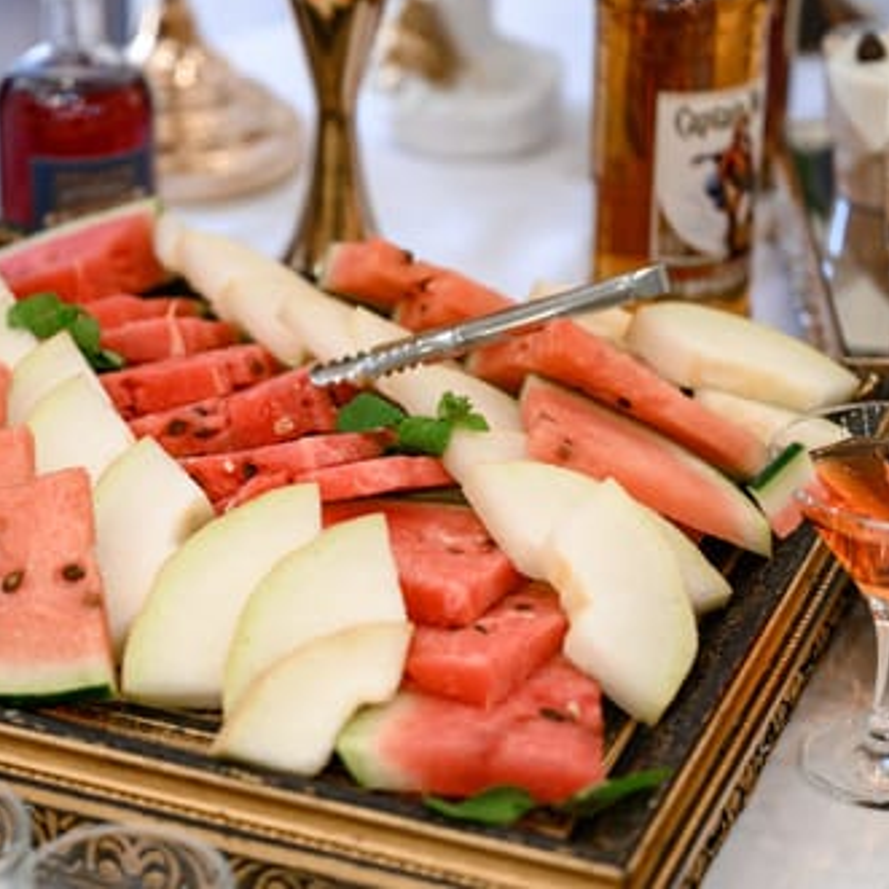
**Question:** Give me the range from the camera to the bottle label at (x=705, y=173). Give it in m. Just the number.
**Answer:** 1.857

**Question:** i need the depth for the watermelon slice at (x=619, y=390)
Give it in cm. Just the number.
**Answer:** 158.0

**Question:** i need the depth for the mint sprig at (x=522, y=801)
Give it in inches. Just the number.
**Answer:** 52.4

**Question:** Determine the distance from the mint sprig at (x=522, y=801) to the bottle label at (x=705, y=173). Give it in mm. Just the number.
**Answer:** 607

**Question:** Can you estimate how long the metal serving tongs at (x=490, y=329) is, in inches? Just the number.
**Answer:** 6.5

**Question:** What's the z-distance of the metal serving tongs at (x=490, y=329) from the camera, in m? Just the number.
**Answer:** 1.576

